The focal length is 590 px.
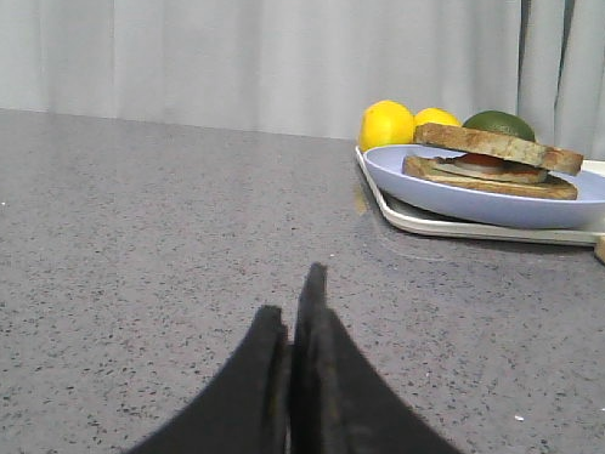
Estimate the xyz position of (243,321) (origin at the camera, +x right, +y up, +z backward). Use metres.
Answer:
(-0.032, -0.051, -0.327)

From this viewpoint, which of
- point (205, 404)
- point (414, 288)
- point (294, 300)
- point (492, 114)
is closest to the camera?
point (205, 404)

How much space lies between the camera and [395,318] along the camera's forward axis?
1.122 ft

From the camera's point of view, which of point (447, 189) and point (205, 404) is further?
point (447, 189)

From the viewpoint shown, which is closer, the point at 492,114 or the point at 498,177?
the point at 498,177

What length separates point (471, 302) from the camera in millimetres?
370

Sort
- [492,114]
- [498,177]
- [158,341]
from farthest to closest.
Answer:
[492,114], [498,177], [158,341]

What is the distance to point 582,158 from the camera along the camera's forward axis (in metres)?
0.51

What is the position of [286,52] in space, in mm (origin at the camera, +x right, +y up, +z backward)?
(-21, 219, -744)

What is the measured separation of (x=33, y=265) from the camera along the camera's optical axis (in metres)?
0.37

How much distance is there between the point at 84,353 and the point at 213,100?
20.84 inches

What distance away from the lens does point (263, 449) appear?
0.07 meters

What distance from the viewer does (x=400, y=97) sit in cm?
76.8

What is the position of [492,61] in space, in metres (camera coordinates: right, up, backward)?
(0.239, 0.209, -0.748)

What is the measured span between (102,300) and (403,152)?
376 millimetres

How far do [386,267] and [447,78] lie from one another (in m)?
0.43

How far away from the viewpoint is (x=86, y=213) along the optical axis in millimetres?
457

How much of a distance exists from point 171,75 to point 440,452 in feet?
2.42

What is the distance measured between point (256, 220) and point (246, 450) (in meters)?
0.41

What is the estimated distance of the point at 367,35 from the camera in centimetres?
73.7

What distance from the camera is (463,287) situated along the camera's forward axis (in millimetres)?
390

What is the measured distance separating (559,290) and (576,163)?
0.15 metres

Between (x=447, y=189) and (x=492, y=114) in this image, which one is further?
(x=492, y=114)
